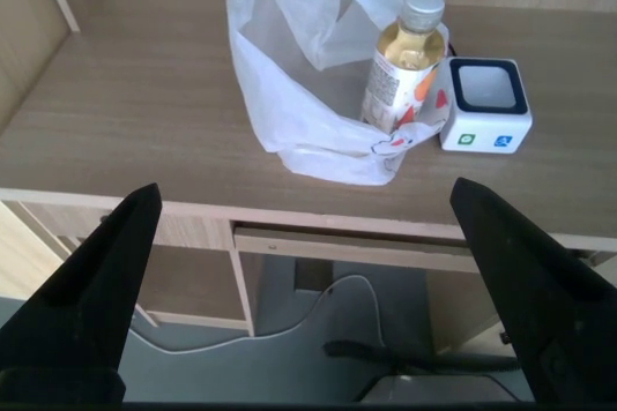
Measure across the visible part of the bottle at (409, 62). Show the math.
Actual size: about 6.4 cm
Edges: (377, 49), (434, 72)
Apparent size = sqrt((434 - 377)^2 + (72 - 49)^2) = 61 px
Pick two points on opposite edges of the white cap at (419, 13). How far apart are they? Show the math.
Actual size: about 3.8 cm
Edges: (401, 13), (443, 13)
Apparent size = 443 - 401 = 42 px
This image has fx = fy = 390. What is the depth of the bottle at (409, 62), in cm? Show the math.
Depth = focal length * actual size / apparent size = 390 * 6.4 / 61 = 40.9 cm
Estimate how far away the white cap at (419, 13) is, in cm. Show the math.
Depth = focal length * actual size / apparent size = 390 * 3.8 / 42 = 35.3 cm
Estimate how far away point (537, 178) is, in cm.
47.1
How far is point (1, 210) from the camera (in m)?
0.595
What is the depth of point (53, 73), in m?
0.580
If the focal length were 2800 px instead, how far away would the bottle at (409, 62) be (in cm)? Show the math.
Depth = focal length * actual size / apparent size = 2800 * 6.4 / 61 = 293.8 cm
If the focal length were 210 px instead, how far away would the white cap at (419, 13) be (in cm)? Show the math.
Depth = focal length * actual size / apparent size = 210 * 3.8 / 42 = 19.0 cm
